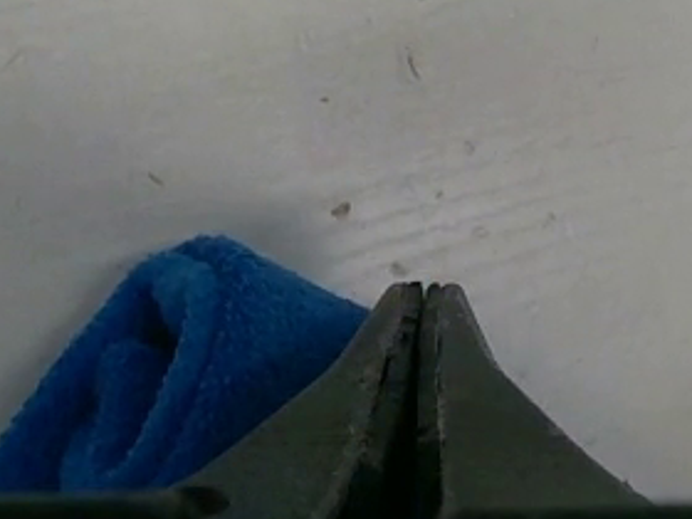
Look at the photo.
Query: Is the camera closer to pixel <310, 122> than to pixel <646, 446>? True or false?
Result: true
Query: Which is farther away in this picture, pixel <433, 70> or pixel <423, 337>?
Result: pixel <433, 70>
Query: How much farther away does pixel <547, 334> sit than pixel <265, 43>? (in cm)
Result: 3.0 cm
